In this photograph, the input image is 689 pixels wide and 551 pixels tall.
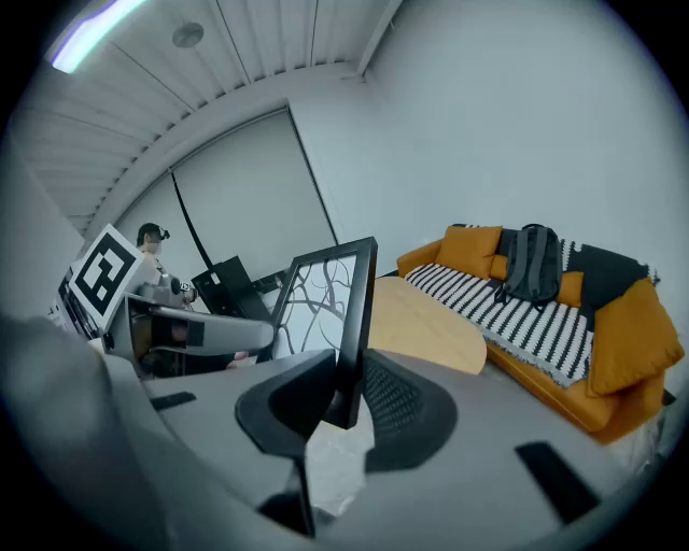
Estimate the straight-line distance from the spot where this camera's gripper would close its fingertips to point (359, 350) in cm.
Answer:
1.6

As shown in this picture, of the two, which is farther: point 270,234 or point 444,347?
point 270,234

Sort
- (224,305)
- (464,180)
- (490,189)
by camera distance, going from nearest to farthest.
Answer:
(490,189) < (464,180) < (224,305)

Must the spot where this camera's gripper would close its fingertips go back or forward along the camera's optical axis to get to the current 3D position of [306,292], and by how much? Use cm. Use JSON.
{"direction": "forward", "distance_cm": 4.0}

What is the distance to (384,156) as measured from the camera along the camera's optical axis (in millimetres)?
1732

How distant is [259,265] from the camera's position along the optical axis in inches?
85.05

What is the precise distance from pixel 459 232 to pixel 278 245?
2.085m

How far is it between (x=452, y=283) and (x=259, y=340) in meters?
1.213

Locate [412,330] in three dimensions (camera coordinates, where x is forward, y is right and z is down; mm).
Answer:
(714, 310, 280)

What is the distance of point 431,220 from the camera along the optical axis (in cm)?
172.5

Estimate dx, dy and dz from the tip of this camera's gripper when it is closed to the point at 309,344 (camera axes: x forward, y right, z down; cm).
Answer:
(1.6, -2.3, 0.6)

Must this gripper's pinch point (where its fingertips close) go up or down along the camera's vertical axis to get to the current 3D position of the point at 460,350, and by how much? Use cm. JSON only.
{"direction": "down", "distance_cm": 25.2}

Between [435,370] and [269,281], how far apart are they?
2.558m

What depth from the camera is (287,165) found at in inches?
71.84

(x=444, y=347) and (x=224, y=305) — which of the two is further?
(x=224, y=305)

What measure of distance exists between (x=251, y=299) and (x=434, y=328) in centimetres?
182.3

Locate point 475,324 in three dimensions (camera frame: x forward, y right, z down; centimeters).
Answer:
(69.9, 66.8, 27.5)

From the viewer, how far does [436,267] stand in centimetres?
129.7

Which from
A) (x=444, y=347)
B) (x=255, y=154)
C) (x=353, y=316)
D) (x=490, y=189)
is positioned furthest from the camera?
(x=255, y=154)

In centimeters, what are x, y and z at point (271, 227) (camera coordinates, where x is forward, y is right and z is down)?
(203.0, -101.1, -59.5)

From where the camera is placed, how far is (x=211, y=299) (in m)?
1.442

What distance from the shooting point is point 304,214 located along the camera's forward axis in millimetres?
2034

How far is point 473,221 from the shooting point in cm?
115.1

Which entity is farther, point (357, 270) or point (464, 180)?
point (464, 180)

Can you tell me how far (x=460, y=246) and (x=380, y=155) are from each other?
1.454m

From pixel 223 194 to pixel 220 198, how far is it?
78 millimetres

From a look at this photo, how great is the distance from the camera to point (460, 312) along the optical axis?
0.797 meters
